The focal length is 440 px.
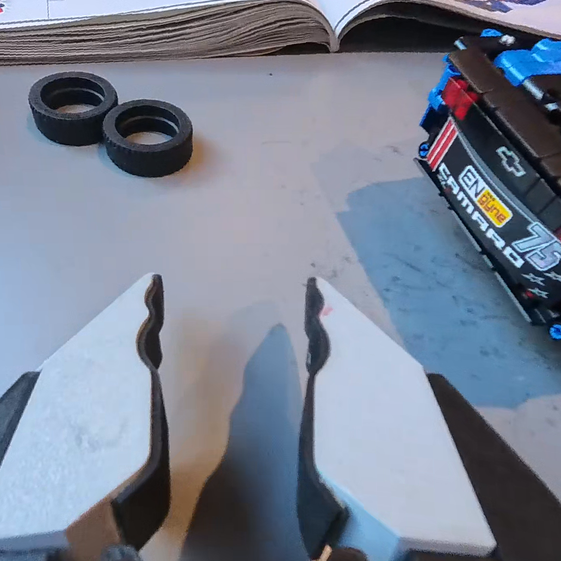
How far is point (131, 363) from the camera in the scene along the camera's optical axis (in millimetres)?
90

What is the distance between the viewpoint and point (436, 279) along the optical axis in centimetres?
20.1

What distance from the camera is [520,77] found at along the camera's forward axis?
0.560 ft

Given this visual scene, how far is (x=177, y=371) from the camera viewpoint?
0.152 m

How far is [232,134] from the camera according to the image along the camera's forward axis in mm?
242

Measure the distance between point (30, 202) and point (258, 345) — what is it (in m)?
0.121

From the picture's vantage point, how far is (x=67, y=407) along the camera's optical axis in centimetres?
7.8

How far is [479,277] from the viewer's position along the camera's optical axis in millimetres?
206

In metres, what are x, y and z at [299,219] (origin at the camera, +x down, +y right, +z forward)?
(-0.027, 0.007, 0.210)

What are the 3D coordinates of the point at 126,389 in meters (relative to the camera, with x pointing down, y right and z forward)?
(0.022, -0.032, 0.084)

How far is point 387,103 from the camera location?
284 millimetres

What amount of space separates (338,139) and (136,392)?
0.205 metres

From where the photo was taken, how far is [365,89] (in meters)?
0.290

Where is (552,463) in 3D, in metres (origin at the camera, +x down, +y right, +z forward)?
(0.064, 0.092, 0.156)
